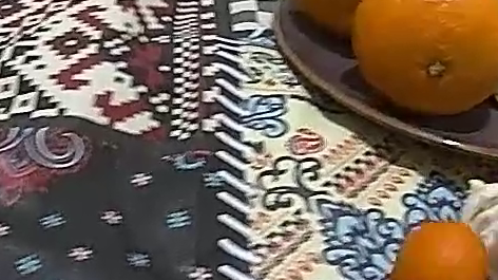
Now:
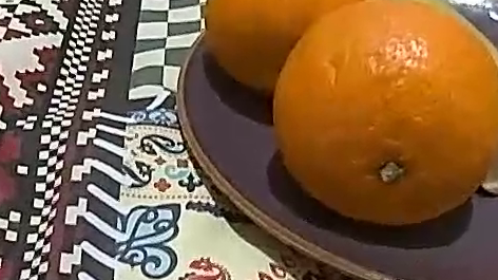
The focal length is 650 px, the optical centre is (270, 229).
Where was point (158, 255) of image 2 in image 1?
[274, 123]
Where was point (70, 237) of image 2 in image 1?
[208, 109]
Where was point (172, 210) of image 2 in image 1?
[280, 98]
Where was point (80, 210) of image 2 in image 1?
[214, 93]
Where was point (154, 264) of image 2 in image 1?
[271, 129]
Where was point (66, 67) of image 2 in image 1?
[181, 7]
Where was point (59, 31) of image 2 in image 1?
out of view
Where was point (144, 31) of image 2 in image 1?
out of view
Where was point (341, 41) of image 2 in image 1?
out of view
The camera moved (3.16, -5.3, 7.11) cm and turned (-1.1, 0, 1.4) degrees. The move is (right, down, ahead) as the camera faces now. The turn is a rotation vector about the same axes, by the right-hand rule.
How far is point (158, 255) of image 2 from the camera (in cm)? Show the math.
In image 1: (274, 123)
Lens distortion: small
Corrected for the turn = (274, 123) rotated by (1.1, 0, -1.4) degrees = (271, 110)
Disparity in y = 110 − 255 = -145 px
Pixels from centre = 110 − 229 = -119 px
Depth = (focal length × move down − pixels from centre × move ahead) / disparity = (650 × (-5.3) − (-119) × 7.11) / (-145) = (-3445 − (-846.09)) / (-145) = -2598.91 / (-145) = 17.9 cm
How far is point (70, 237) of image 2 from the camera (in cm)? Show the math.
In image 1: (208, 109)
Lens distortion: too large to triangulate
Depth ≈ 17.9 cm
